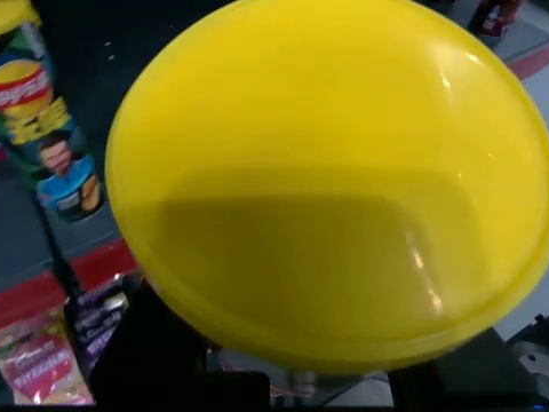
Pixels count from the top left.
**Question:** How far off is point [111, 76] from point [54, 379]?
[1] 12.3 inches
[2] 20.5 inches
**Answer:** [2] 20.5 inches

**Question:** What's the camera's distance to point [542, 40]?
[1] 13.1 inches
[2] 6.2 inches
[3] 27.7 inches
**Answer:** [3] 27.7 inches

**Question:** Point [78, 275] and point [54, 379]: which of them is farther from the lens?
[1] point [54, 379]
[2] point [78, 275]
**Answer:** [1] point [54, 379]

